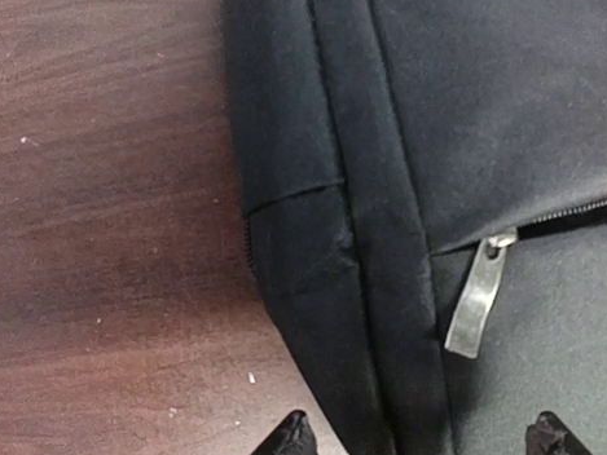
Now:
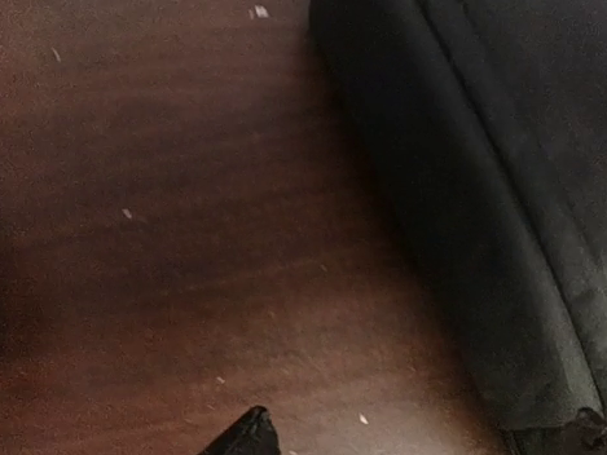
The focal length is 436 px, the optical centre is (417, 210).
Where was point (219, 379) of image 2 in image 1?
[97, 319]
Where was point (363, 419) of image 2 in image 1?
[251, 378]
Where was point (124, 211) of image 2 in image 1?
[22, 137]
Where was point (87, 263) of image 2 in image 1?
out of view
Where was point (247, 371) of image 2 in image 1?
[127, 313]
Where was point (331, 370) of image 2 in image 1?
[217, 318]
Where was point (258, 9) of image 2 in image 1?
out of view
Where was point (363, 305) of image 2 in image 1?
hidden
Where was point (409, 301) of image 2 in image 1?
hidden
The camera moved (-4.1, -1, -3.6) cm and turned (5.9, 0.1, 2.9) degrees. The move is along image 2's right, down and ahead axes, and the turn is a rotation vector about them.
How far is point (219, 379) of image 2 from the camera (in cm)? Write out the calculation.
Match in image 1: (97, 319)
Lens distortion: too large to triangulate
Estimated depth ≈ 17.6 cm
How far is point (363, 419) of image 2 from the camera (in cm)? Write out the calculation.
Match in image 1: (251, 378)
Lens distortion: too large to triangulate
Estimated depth ≈ 19.6 cm
